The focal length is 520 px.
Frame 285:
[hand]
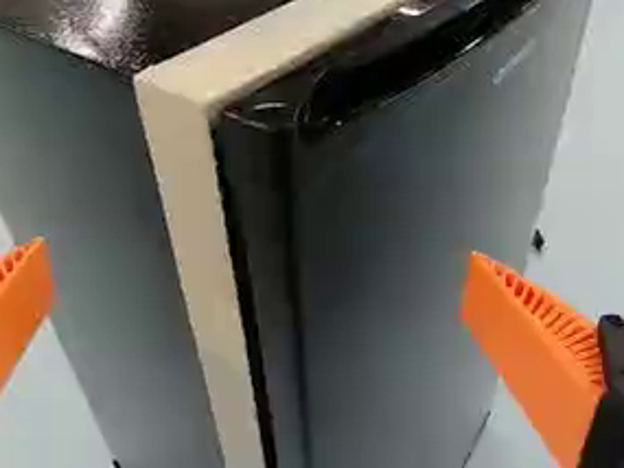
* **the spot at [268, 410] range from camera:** 34 centimetres
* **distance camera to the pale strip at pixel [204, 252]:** 28 centimetres
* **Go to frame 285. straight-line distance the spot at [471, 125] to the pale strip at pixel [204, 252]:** 19 centimetres
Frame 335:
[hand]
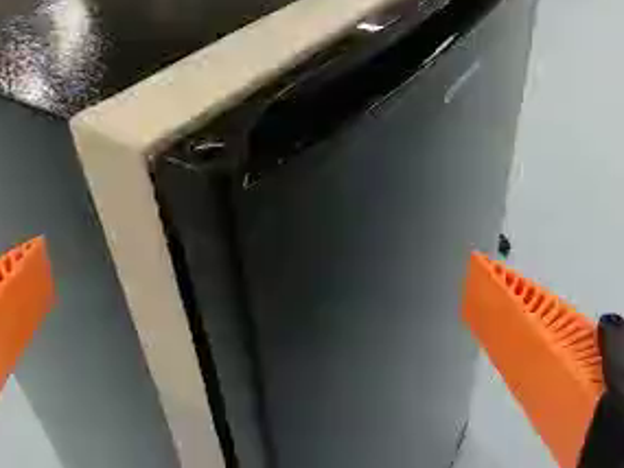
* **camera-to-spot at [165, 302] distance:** 26 centimetres
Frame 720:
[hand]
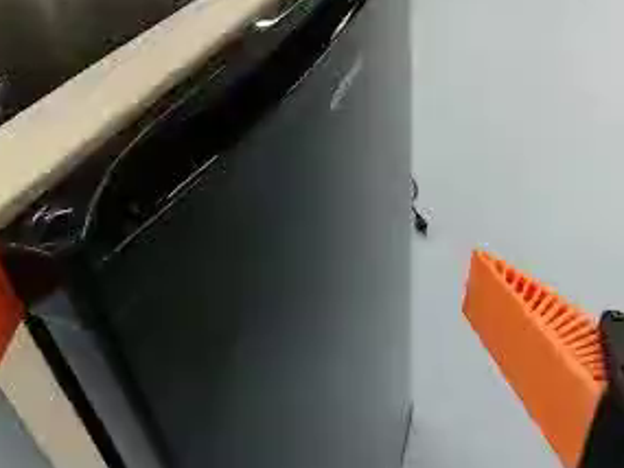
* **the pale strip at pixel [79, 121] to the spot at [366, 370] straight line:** 43 centimetres
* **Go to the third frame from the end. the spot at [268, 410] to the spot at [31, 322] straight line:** 20 centimetres
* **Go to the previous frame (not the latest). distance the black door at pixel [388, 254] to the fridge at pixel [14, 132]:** 23 centimetres
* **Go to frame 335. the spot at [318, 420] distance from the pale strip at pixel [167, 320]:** 12 centimetres
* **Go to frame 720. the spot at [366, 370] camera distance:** 56 centimetres
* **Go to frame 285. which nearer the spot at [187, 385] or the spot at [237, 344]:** The spot at [237, 344]
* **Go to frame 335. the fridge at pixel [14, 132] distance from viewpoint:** 25 centimetres
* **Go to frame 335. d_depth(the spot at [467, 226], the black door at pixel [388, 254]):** 17 centimetres
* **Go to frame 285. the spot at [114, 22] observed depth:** 28 centimetres
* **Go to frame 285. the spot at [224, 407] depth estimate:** 38 centimetres
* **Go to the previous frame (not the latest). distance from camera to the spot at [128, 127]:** 20 centimetres
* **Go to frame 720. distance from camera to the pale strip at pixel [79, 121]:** 20 centimetres
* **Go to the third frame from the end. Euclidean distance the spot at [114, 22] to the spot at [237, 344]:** 20 centimetres
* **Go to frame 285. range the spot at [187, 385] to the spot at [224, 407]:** 5 centimetres
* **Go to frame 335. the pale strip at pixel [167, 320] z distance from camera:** 27 centimetres
